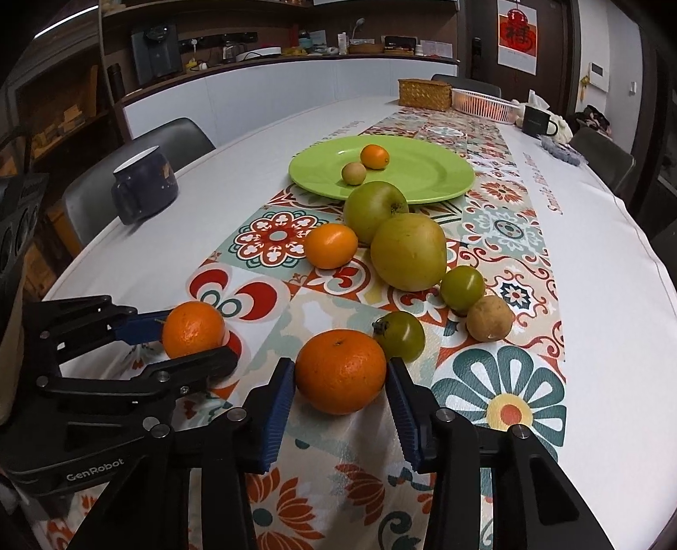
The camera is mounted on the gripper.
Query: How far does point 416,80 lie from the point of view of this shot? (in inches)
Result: Its depth is about 29.0 inches.
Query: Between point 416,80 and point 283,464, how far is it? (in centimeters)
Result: The distance is about 106.2 centimeters.
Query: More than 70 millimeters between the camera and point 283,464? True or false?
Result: true
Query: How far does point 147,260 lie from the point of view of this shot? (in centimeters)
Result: Close to 23.3 centimeters.
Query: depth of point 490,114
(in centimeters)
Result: It's about 65.0 centimeters away.
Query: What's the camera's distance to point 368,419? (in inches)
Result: Roughly 4.7 inches from the viewpoint.
